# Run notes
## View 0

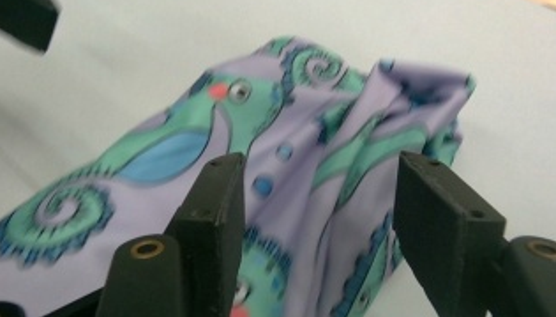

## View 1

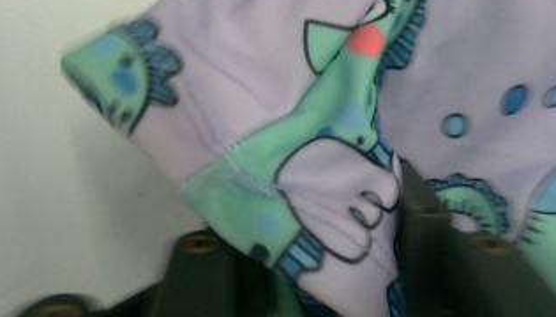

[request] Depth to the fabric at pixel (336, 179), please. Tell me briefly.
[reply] It's roughly 74 mm from the lens.
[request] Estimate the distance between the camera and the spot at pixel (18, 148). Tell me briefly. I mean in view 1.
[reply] Approximately 107 mm.
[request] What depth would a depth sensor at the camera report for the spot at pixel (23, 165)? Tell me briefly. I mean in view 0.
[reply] It's roughly 193 mm from the lens.
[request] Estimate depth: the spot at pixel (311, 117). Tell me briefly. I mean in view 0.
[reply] That's 168 mm.
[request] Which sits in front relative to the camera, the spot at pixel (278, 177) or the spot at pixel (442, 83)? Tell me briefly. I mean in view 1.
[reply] The spot at pixel (278, 177), by the look of it.
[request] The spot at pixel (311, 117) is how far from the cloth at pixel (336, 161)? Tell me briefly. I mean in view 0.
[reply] roughly 30 mm
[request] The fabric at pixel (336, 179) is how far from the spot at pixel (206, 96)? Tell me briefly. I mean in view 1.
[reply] It's about 29 mm.
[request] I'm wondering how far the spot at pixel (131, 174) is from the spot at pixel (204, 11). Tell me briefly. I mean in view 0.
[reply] Approximately 160 mm.
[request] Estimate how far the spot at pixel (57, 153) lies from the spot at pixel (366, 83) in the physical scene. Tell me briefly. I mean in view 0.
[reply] My estimate is 157 mm.
